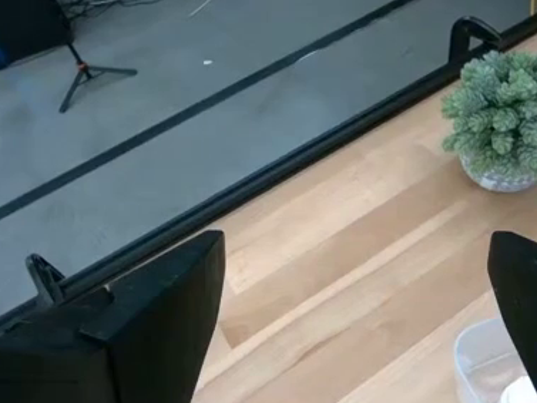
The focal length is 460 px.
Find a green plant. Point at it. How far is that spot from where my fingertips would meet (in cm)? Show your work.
Where the fingertips would meet: at (341, 249), depth ≈ 11.0 cm
Green plant: at (520, 106), depth ≈ 42.0 cm
Ahead = object depth - fingertip depth = 42.0 - 11.0 = 31.0 cm
Right of the fingertips ≈ 19.3 cm
Down from the fingertips ≈ -7.7 cm
Straight-line distance = sqrt(ahead^2 + right^2 + down^2) = sqrt(31.0^2 + 19.3^2 + (-7.7)^2) = 37.3 cm
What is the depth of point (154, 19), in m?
2.625
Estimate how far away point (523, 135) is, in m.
0.417
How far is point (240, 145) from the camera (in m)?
1.851
